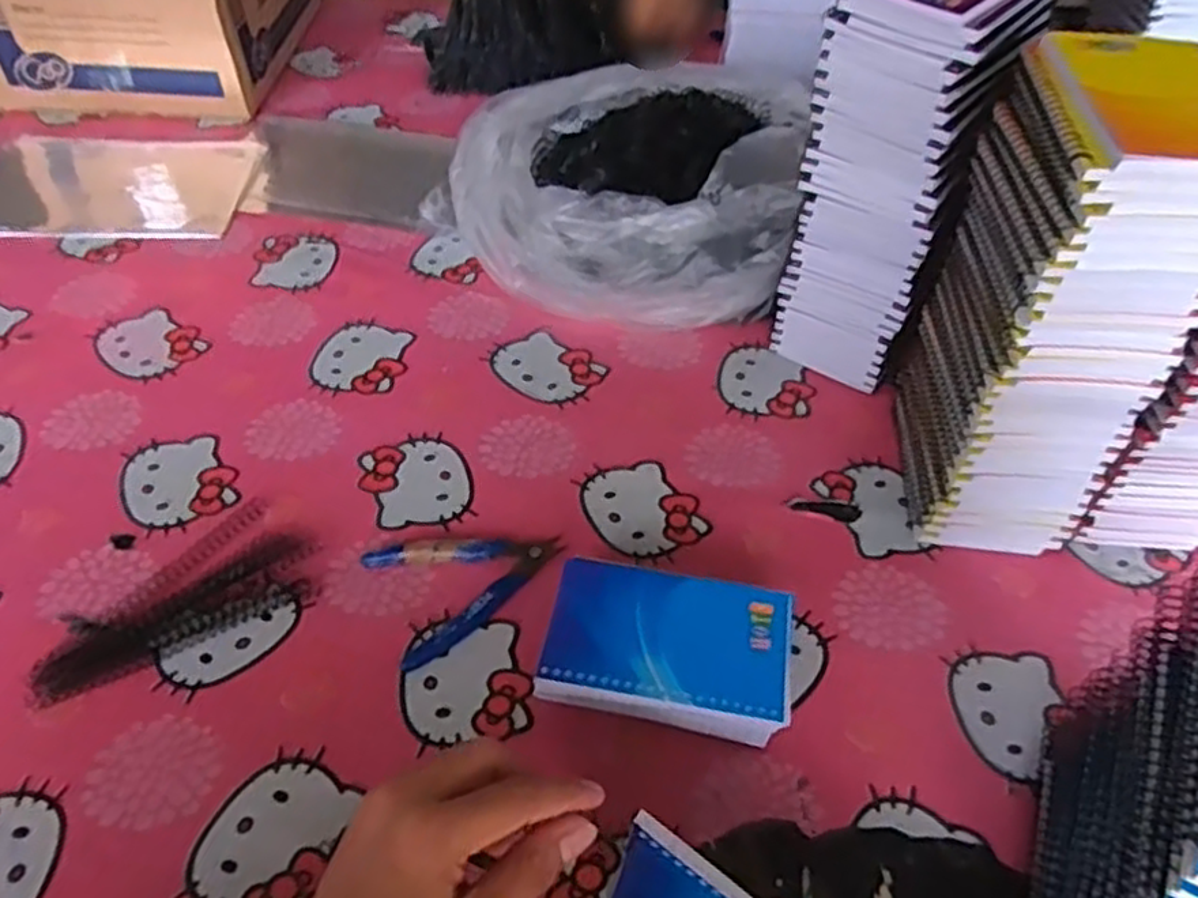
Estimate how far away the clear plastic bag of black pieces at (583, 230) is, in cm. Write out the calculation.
Edges: (420, 206), (799, 203)
True size across the line of sight ≈ 33.2 cm
Size in pixels = sqrt((799 - 420)^2 + (206 - 203)^2) = 379 px
Focal length ≈ 890 px
Depth = focal length * true size / size in pixels = 890 * 33.2 / 379 = 78.0 cm
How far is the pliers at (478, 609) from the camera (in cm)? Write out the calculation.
Edges: (401, 671), (559, 538)
True size across the line of sight ≈ 12.8 cm
Size in pixels = sqrt((559 - 401)^2 + (671 - 538)^2) = 207 px
Depth = focal length * true size / size in pixels = 890 * 12.8 / 207 = 55.0 cm
